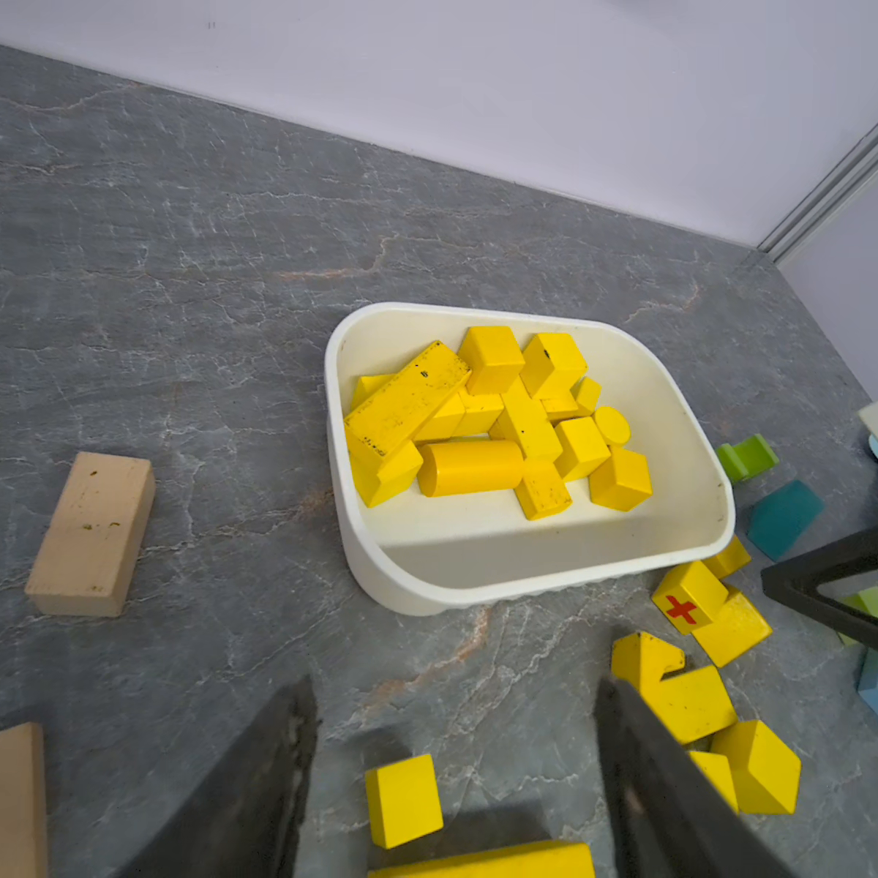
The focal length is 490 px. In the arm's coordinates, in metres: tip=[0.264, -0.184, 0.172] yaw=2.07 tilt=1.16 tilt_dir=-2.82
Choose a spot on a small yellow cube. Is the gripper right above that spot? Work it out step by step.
Small yellow cube: at (402, 799)
Going straight down, the gripper lands at: (306, 779)
Offset right in the picture ≈ 0.035 m
Offset up in the picture ≈ -0.007 m
Picture right, in the arm's axes = (cos(yaw), sin(yaw)) = (cos(2.07), sin(2.07)) = (-0.479, 0.878)
Picture up, in the arm's axes = (-sin(yaw), cos(yaw)) = (-0.878, -0.479)
Move = offset right * picture right + offset up * picture up = 0.035 * (-0.479, 0.878) + (-0.007) * (-0.878, -0.479) = (-0.011, 0.034) m
Goal = tip + move = (0.264, -0.184) + (-0.011, 0.034) = (0.253, -0.150) m
Distance to move = sqrt((-0.011)^2 + 0.034^2) = 0.036 m
Lined up (within 0.02 m)? 0.036 >= 0.02, so no
